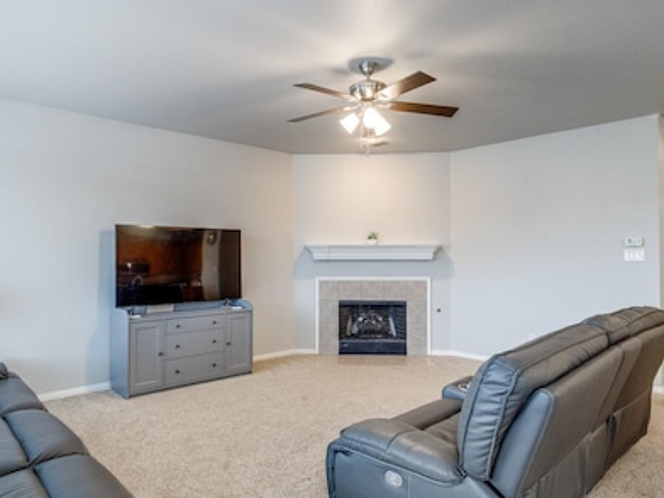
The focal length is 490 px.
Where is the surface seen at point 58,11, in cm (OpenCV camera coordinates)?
(-148, -128, 254)

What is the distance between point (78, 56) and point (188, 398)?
2.89 metres

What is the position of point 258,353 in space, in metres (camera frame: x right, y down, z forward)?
(-0.90, 1.26, 5.85)

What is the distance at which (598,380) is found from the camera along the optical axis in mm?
2108

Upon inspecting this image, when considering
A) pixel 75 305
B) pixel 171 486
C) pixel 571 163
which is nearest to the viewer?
pixel 171 486

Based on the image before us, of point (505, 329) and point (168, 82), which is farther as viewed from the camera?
point (505, 329)

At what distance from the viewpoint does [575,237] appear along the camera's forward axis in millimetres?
5235

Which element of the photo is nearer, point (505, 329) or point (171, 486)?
point (171, 486)

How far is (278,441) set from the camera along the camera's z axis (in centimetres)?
341

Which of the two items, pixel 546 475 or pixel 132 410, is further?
pixel 132 410

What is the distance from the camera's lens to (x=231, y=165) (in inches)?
220

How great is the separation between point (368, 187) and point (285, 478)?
13.5 ft

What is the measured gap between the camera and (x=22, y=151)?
4.06 meters

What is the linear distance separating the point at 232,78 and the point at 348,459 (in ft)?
8.92

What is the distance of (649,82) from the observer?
3.77 metres

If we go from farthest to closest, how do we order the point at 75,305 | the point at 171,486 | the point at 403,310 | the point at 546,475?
the point at 403,310 → the point at 75,305 → the point at 171,486 → the point at 546,475

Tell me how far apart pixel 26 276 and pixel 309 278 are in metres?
3.19

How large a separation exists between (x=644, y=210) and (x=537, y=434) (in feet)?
12.6

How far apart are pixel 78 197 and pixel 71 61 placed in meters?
1.54

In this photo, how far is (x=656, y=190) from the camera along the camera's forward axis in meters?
4.71

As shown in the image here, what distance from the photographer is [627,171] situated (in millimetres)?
4869

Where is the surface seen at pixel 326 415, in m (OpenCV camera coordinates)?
(-0.06, 1.34, 3.93)

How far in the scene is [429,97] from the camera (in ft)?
13.4
